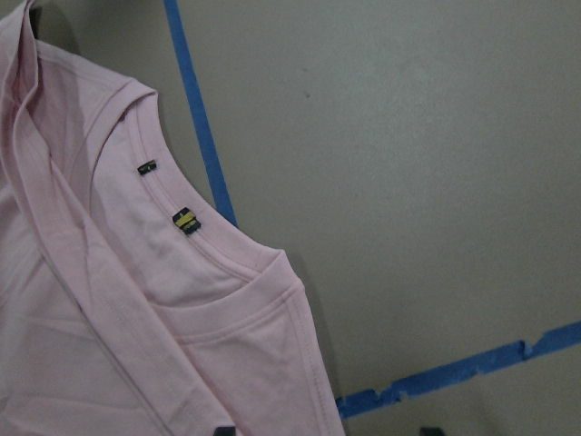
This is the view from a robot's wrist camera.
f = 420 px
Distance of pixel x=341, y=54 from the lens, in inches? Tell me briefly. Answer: The estimated depth of pixel x=341, y=54 from the camera is 11.2 inches.
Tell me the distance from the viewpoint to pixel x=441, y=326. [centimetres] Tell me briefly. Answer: The camera sees pixel x=441, y=326 at a depth of 21.8 centimetres.
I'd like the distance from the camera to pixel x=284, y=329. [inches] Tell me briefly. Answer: Pixel x=284, y=329 sits 9.0 inches from the camera.
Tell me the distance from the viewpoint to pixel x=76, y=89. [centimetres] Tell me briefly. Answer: The depth of pixel x=76, y=89 is 31.1 centimetres.
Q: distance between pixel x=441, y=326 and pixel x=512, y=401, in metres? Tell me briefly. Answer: A string stretched from pixel x=441, y=326 to pixel x=512, y=401 would measure 0.046 metres.
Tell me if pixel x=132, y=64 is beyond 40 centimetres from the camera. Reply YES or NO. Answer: NO
